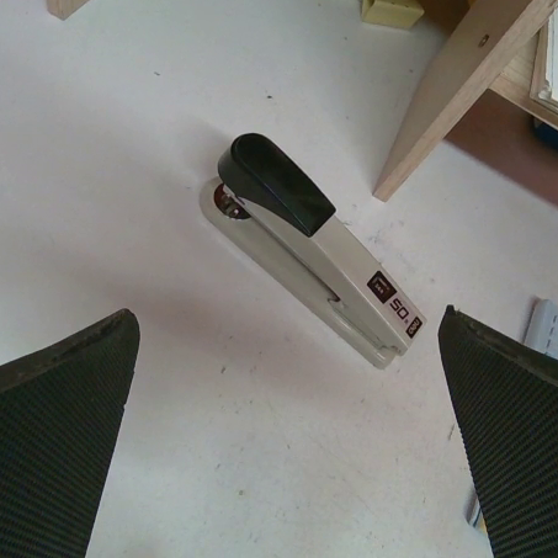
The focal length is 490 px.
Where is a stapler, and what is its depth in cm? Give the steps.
Position in the image: (264, 203)
Edges: (219, 162), (414, 336)
Size in pixels = √((414 - 219)² + (336 - 162)²) = 261 px
Actual size ≈ 14.0 cm
Distance = focal length × actual size / size in pixels = 490 × 14.0 / 261 = 26.3 cm
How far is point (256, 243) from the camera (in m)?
0.283
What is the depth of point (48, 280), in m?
0.246
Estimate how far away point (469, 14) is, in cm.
35.7
